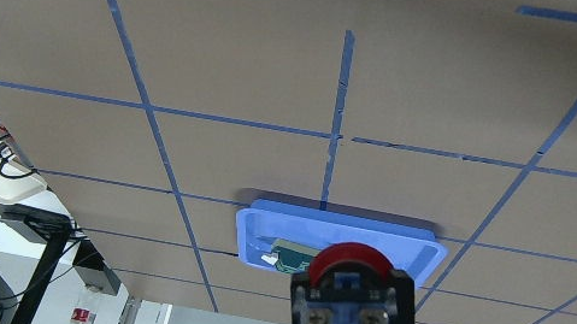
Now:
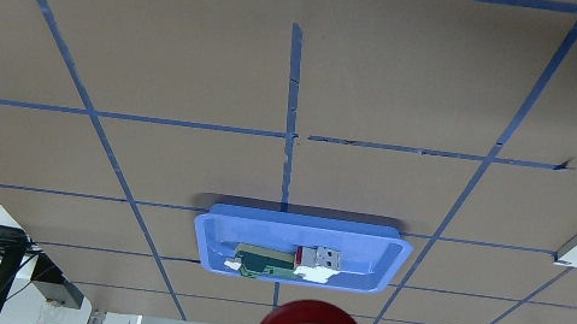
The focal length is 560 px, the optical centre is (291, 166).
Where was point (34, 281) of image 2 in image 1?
[76, 266]
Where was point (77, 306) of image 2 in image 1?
[114, 293]
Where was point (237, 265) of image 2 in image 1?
[274, 260]
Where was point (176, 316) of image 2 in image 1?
[209, 307]
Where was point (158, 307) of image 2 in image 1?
[192, 298]
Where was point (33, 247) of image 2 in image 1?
[76, 233]
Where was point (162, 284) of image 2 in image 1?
[198, 275]
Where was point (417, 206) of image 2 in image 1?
[454, 210]
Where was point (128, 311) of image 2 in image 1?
[162, 300]
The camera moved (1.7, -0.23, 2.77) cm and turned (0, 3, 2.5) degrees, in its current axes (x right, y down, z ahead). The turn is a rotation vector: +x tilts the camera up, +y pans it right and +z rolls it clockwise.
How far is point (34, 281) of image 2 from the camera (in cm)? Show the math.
Match in image 1: (76, 266)
Lens distortion: small
Corrected for the turn = (76, 266) rotated by (0, -3, -2.5) degrees = (46, 278)
Disparity in x = 46 - 34 = 12 px
Pixels from centre = 46 - 291 = -245 px
Depth = (focal length * move right - pixels from centre * move ahead) / disparity = (560 * 1.7 - (-245) * 2.77) / 12 = (952 - (-678.65)) / 12 = 1630.65 / 12 = 135.9 cm
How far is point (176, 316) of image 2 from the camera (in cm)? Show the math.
Match in image 1: (209, 307)
Lens distortion: small
Corrected for the turn = (209, 307) rotated by (0, -3, -2.5) degrees = (185, 312)
Disparity in x = 185 - 176 = 9 px, too small to triangulate
Estimated depth ≈ 144.0 cm
